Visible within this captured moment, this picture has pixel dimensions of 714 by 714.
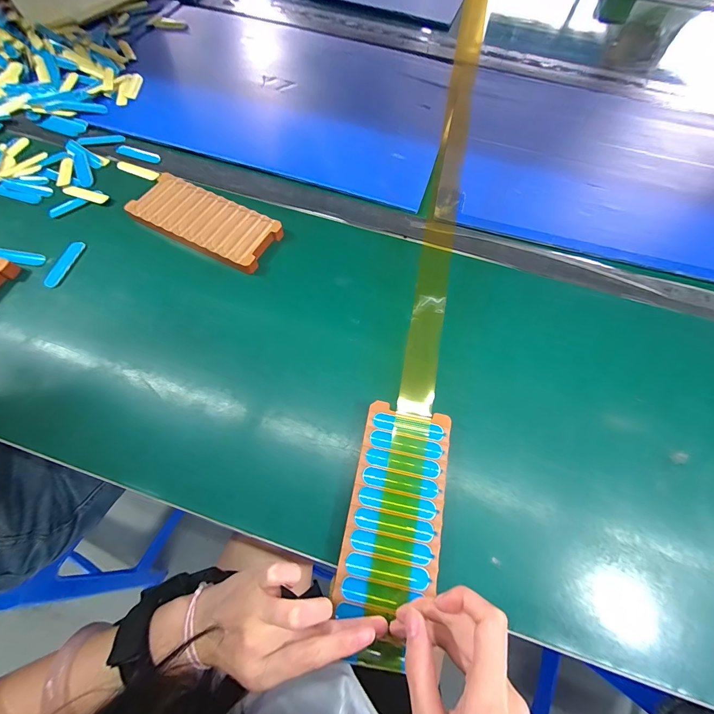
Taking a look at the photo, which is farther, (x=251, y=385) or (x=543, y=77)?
(x=543, y=77)

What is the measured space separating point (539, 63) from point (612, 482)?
741 millimetres

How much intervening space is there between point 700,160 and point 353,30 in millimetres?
655

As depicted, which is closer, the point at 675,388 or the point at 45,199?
the point at 675,388

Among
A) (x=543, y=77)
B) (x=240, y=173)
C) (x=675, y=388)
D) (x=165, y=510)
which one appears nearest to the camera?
(x=675, y=388)

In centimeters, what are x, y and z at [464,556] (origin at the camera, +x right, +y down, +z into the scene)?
(8.7, 16.1, 25.2)

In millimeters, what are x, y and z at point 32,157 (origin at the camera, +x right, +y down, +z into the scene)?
(-446, -275, 428)

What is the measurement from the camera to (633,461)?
0.945 feet

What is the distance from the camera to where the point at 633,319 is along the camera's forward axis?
13.92 inches

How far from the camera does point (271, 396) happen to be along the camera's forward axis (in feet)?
0.994

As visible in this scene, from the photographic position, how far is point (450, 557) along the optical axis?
249 mm

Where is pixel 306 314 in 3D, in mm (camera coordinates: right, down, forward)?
(-55, -46, 337)

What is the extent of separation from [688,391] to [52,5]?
109.5 cm

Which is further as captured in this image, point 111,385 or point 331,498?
point 111,385

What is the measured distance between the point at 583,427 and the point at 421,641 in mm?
235

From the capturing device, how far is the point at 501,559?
0.253m

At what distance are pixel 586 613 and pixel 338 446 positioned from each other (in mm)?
230

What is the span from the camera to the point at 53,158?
0.427 metres

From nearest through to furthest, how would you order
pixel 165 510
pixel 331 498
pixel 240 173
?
pixel 331 498 < pixel 240 173 < pixel 165 510

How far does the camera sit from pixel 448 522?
0.862 ft

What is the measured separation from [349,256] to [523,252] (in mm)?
213

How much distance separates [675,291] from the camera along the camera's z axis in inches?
14.75

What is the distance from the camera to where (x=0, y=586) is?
1.393ft
